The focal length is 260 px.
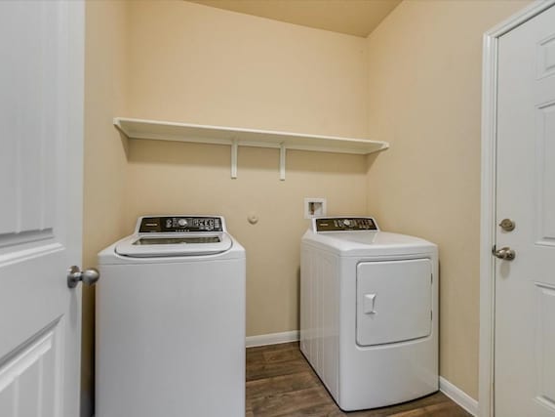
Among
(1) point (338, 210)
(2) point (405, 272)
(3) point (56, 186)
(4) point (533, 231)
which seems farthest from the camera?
(1) point (338, 210)

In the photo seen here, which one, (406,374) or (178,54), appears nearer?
(406,374)

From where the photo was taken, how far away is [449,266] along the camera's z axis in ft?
5.36

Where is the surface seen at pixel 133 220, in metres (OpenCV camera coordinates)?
(-1.09, 0.09, 1.99)

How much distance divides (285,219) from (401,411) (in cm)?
147

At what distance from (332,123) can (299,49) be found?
708 millimetres

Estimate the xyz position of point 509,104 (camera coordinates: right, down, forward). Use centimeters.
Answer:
(116, -52, 132)

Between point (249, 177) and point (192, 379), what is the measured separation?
146 cm

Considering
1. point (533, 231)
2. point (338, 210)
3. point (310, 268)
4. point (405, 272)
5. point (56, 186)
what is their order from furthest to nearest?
point (338, 210) > point (310, 268) > point (405, 272) > point (533, 231) > point (56, 186)

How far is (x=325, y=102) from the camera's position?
243 centimetres

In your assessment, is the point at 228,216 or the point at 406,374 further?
the point at 228,216

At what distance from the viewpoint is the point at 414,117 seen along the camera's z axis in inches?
76.4

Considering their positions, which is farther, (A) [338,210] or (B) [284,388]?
(A) [338,210]

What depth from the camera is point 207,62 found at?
2.14 metres

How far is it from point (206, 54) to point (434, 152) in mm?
1881

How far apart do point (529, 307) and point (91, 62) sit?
2412mm

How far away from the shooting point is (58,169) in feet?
2.26

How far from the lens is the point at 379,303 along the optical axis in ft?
4.92

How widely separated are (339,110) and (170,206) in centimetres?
173

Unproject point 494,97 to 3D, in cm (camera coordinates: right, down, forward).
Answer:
(113, -58, 138)

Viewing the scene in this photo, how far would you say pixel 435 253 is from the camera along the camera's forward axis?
163 centimetres

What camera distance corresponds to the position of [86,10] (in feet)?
4.12

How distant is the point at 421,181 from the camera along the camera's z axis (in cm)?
187
